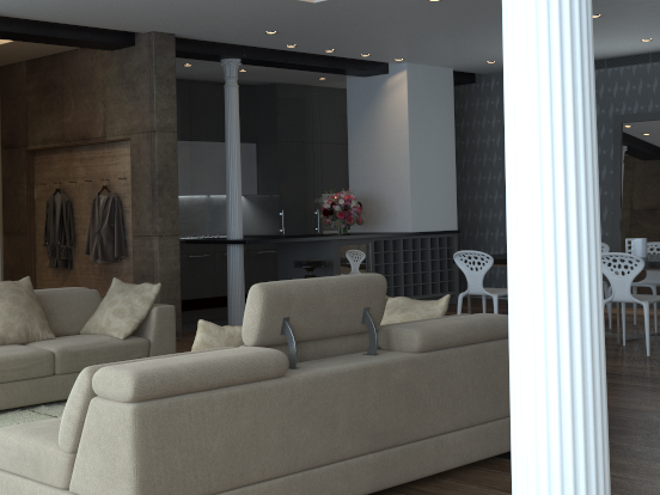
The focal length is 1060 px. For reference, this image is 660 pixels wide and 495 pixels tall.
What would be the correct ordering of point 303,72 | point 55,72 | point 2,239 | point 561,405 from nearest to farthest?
point 561,405, point 55,72, point 2,239, point 303,72

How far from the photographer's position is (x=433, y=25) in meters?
10.3

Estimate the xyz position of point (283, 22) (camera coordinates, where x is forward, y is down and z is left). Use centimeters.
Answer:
(980, -210, 43)

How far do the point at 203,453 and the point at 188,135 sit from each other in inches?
406

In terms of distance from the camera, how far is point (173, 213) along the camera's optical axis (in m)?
10.2

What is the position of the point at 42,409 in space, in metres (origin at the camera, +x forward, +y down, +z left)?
(6.62, 1.02, 1.81)

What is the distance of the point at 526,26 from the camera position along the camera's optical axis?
1.99 metres

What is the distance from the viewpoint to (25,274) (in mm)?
11780

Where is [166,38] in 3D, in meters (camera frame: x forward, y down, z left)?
(10.16, -2.03, 1.59)

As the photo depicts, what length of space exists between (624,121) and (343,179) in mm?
4185

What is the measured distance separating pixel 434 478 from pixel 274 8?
5.33 meters

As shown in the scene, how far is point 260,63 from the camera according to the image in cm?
1182

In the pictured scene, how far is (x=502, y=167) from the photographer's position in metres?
14.2

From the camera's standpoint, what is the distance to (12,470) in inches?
165

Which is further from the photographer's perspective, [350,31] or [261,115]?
[261,115]

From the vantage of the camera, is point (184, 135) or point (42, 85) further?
point (184, 135)

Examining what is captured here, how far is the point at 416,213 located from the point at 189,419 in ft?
30.9

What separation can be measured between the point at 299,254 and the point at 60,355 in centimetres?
578

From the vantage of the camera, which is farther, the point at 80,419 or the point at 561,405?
the point at 80,419

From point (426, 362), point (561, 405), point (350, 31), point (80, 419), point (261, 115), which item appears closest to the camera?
point (561, 405)

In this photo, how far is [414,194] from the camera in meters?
13.0

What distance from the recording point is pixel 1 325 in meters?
6.91

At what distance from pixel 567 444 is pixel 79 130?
9594 mm
